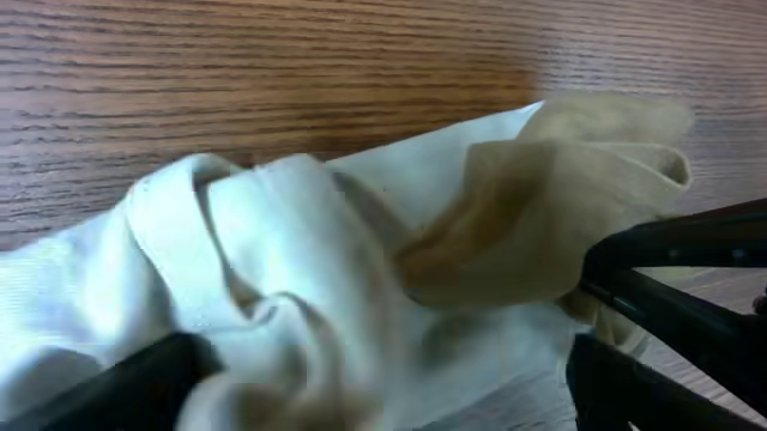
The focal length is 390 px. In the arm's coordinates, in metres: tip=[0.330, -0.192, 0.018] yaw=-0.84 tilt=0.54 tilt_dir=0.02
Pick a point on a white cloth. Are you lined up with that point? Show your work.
White cloth: pixel (276, 263)
Spot straight below the gripper: (357, 329)
Error right in the picture ≈ -0.022 m
Error up in the picture ≈ 0.020 m
Picture right, in the arm's axes = (cos(yaw), sin(yaw)) = (cos(-0.84), sin(-0.84)) = (0.667, -0.745)
Picture up, in the arm's axes = (-sin(yaw), cos(yaw)) = (0.745, 0.667)
Move = error right × picture right + error up × picture up = -0.022 × (0.667, -0.745) + 0.020 × (0.745, 0.667) = (0.000, 0.030) m
Target = tip + move = (0.330, -0.192) + (0.000, 0.030) = (0.330, -0.162) m
Length of the move = √(0.000² + 0.030²) = 0.030 m
Lined up (within 0.02 m)? 0.030 ≥ 0.02, so no
